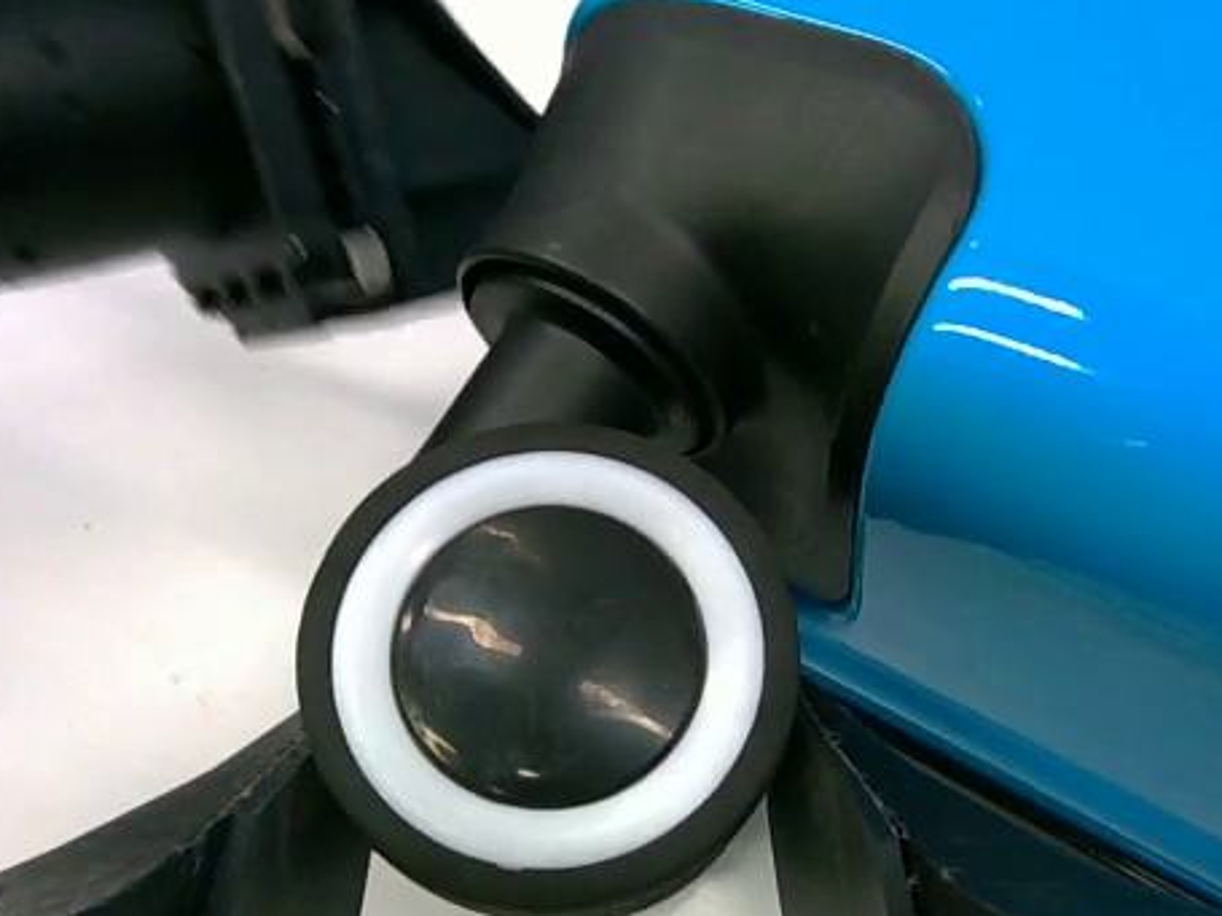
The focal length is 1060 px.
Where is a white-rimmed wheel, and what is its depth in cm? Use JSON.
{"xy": [554, 670], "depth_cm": 10.7}
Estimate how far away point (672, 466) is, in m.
0.12
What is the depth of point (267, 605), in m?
0.38
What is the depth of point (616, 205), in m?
0.13
